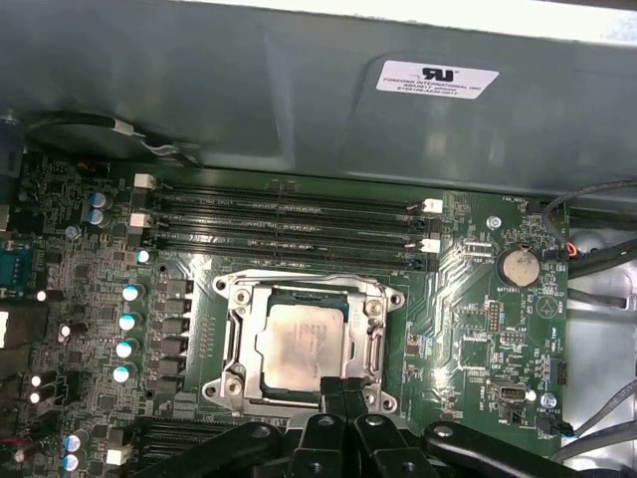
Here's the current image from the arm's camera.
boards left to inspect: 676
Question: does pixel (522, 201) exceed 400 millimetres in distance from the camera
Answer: nope

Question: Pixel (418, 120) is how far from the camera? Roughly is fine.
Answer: about 138 millimetres

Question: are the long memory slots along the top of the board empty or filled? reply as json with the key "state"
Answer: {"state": "empty"}

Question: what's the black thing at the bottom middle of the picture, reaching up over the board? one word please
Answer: gripper

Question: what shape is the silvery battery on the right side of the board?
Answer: it's round and flat, like a coin.

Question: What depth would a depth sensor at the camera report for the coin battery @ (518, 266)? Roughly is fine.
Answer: about 211 millimetres

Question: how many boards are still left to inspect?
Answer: there are 676 boards left to inspect.

